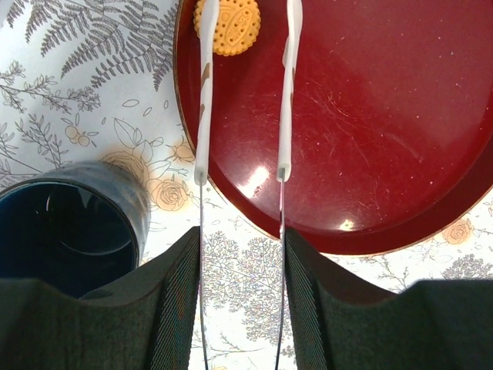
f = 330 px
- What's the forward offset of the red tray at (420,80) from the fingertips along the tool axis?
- 16.7 cm
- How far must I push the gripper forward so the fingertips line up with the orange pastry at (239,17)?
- 15.9 cm
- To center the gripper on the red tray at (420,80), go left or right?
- right
